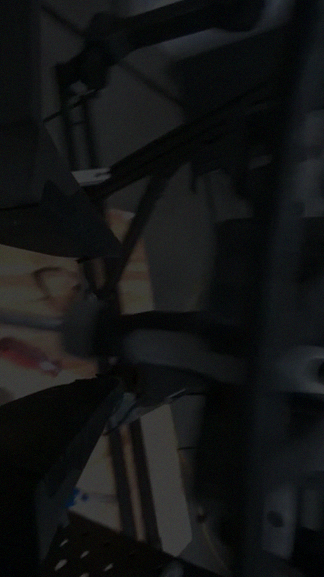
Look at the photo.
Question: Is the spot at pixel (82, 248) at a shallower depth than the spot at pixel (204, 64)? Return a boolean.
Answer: True

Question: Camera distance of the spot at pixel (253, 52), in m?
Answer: 2.15 m

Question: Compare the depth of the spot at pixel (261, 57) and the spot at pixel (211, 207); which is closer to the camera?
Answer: The spot at pixel (261, 57)

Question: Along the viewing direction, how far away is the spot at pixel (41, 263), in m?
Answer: 0.56 m

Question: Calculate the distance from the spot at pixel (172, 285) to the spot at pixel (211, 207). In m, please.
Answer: 0.96 m

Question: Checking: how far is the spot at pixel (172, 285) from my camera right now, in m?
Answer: 2.03 m

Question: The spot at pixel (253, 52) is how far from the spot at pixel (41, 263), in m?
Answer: 2.34 m

